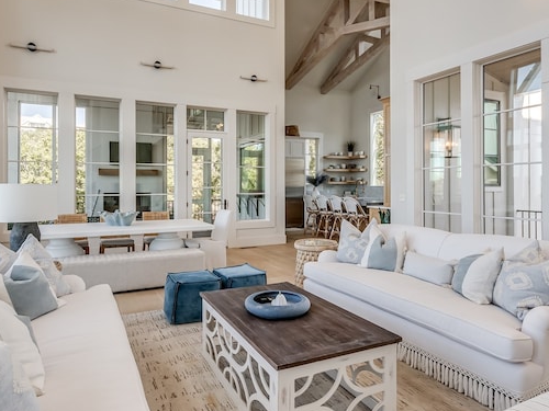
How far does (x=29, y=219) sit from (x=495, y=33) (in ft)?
15.9

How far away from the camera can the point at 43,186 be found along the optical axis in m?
2.90

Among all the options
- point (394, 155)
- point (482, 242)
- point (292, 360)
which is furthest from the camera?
point (394, 155)

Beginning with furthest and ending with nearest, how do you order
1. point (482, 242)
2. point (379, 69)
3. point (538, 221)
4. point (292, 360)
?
point (379, 69) > point (538, 221) > point (482, 242) > point (292, 360)

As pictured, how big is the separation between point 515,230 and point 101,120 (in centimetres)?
605

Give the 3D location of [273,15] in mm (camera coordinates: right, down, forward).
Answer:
(-14, -3732, 7361)

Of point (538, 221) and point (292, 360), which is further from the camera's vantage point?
point (538, 221)

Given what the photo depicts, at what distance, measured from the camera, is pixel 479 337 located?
2121mm

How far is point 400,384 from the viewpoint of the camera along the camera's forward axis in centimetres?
237

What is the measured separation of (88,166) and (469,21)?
5750 millimetres

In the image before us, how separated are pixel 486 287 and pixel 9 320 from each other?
260cm

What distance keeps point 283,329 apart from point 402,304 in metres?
0.98

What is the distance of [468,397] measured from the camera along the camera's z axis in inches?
87.6

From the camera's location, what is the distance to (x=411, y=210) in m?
5.36

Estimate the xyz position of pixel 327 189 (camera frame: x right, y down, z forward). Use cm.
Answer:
(145, -46, 1053)

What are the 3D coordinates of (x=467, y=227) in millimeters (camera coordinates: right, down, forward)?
(2300, 256, 4645)

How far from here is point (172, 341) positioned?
2950mm

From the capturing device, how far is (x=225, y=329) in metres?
2.32

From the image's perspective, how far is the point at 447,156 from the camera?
497cm

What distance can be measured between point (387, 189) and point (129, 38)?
5133 mm

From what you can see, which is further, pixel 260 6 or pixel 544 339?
pixel 260 6

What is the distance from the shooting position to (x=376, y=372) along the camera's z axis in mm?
1929
